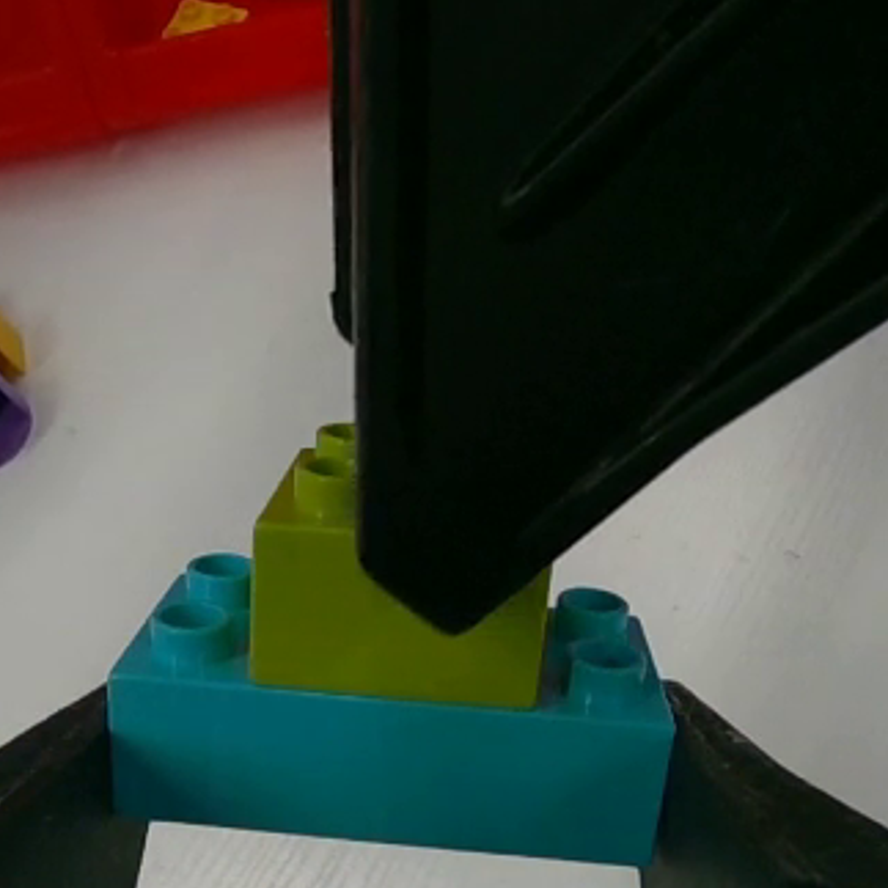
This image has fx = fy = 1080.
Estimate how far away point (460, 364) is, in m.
0.083
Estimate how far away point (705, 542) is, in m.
0.360
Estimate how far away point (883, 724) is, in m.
0.330
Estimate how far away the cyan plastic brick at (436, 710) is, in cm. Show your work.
Real span ≈ 6.2 cm
Edge pixels: (111, 679), (672, 733)
Span in the image = √((672 - 111)² + (733 - 679)²) = 564 px
Distance from the camera = focal length × real span / span in the image = 1080 × 6.2 / 564 = 11.9 cm
